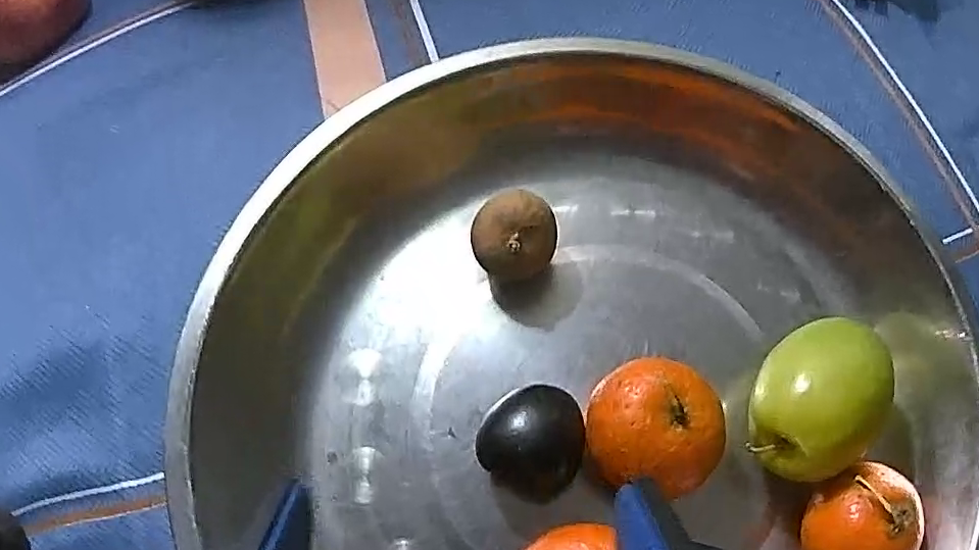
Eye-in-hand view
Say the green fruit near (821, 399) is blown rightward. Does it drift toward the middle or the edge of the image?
the edge
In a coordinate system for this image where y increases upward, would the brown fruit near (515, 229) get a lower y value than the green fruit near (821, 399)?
no
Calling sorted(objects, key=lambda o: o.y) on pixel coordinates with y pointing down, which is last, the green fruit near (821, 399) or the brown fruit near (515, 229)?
the green fruit
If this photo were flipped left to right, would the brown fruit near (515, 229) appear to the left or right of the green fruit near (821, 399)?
right
